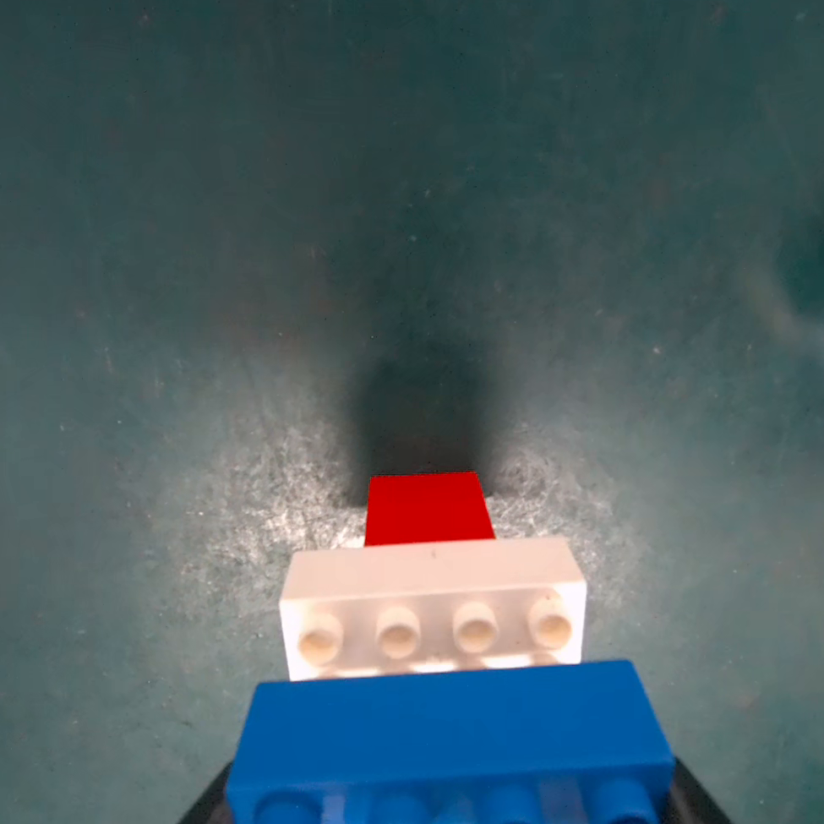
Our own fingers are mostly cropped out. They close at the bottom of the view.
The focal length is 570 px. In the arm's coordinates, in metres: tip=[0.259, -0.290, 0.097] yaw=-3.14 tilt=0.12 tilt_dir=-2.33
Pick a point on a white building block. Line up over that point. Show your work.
White building block: pixel (428, 607)
Going straight down, the gripper lands at: (448, 806)
Error right in the image ≈ -0.002 m
Error up in the image ≈ 0.021 m
Image right, in the arm's axes = (cos(yaw), sin(yaw)) = (cos(-3.14), sin(-3.14)) = (-1.000, -0.002)
Image up, in the arm's axes = (-sin(yaw), cos(yaw)) = (0.002, -1.000)
Move = error right · image right + error up · image up = -0.002 · (-1.000, -0.002) + 0.021 · (0.002, -1.000) = (0.002, -0.021) m
New position = tip + move = (0.259, -0.290) + (0.002, -0.021) = (0.261, -0.311) m
Distance to move = √(0.002² + (-0.021)²) = 0.021 m
Already lined up (within 0.02 m)? 0.021 ≥ 0.02, so no
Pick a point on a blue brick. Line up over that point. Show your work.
Blue brick: pixel (422, 797)
Going straight down, the gripper lands at: (448, 806)
Error right in the image ≈ -0.004 m
Error up in the image ≈ 0.016 m
Image right, in the arm's axes = (cos(yaw), sin(yaw)) = (cos(-3.14), sin(-3.14)) = (-1.000, -0.002)
Image up, in the arm's axes = (-sin(yaw), cos(yaw)) = (0.002, -1.000)
Move = error right · image right + error up · image up = -0.004 · (-1.000, -0.002) + 0.016 · (0.002, -1.000) = (0.004, -0.016) m
New position = tip + move = (0.259, -0.290) + (0.004, -0.016) = (0.263, -0.306) m
Distance to move = √(0.004² + (-0.016)²) = 0.016 m
Already lined up (within 0.02 m)? 0.016 < 0.02, so yes
